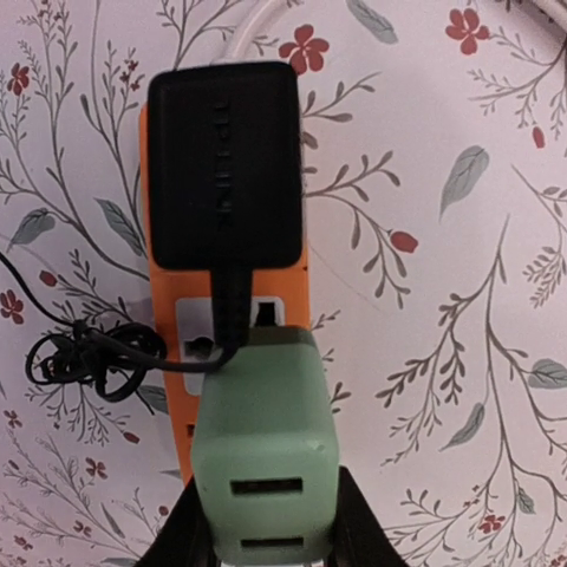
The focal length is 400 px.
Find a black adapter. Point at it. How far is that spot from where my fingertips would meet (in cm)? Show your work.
Where the fingertips would meet: at (271, 486), depth: about 9.3 cm
Black adapter: at (223, 150), depth: about 6.2 cm
Forward = object depth - fingertip depth = 6.2 - 9.3 = -3.1 cm
Right of the fingertips: about -0.8 cm
Down from the fingertips: about -7.3 cm
Straight-line distance = sqrt(forward^2 + right^2 + down^2) = sqrt((-3.1)^2 + (-0.8)^2 + (-7.3)^2) = 8.0 cm
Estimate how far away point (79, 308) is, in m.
0.160
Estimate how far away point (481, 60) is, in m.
0.122
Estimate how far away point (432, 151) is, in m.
0.132
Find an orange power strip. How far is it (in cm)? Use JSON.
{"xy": [287, 284], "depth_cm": 11.8}
